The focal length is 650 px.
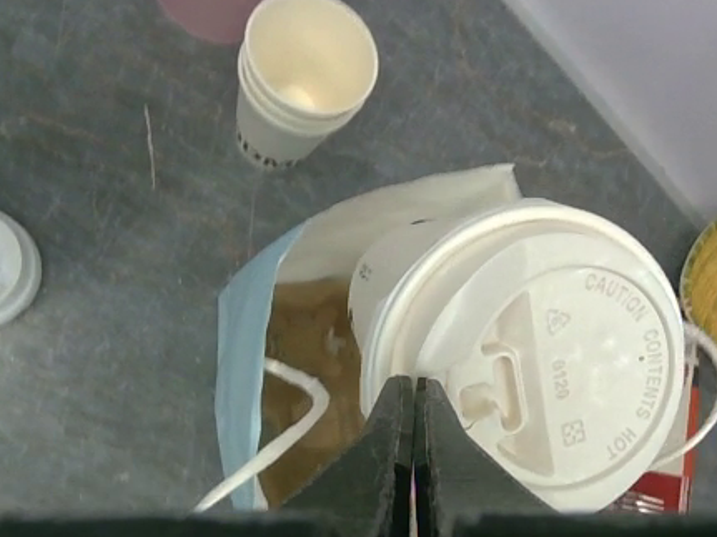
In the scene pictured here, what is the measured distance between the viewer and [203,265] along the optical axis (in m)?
0.528

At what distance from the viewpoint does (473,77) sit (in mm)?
657

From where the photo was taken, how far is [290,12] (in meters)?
0.453

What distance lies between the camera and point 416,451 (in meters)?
0.099

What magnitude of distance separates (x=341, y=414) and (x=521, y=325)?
375 mm

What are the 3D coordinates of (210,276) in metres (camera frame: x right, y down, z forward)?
(-0.116, 0.007, 0.528)

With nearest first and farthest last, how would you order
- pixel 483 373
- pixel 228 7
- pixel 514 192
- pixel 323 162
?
pixel 483 373
pixel 514 192
pixel 228 7
pixel 323 162

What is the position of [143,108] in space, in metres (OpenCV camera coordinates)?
(-0.170, -0.127, 0.542)

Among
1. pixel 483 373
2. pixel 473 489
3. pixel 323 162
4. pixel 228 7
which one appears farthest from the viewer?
pixel 323 162

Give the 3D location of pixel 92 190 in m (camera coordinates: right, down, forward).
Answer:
(-0.200, -0.058, 0.515)

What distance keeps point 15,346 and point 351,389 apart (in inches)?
9.41

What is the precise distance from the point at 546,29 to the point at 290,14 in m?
0.360

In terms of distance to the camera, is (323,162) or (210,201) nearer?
(210,201)

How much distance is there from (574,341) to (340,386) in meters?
0.366

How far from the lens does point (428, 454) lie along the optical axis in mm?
94

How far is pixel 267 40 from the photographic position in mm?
466

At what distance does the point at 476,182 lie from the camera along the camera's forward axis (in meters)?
0.308

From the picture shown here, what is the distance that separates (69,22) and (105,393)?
0.291 meters

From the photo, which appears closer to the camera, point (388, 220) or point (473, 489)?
point (473, 489)

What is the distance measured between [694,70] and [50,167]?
58.9 cm

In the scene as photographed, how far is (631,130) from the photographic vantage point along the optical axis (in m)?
0.710

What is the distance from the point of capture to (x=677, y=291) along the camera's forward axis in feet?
2.224

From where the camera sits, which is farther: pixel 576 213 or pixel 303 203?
pixel 303 203
